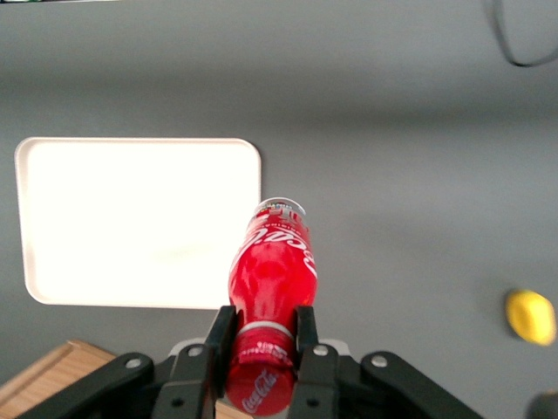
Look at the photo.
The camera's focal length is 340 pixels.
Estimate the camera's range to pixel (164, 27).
About 497mm.

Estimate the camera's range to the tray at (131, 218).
About 524mm.

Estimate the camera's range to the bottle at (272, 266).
About 157mm.

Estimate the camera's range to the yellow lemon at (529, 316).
About 512mm.

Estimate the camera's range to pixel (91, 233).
About 527mm.

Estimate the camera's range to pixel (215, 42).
About 498mm.

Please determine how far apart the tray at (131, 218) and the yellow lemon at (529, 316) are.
I'd say 636mm.

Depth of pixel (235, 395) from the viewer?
118mm.

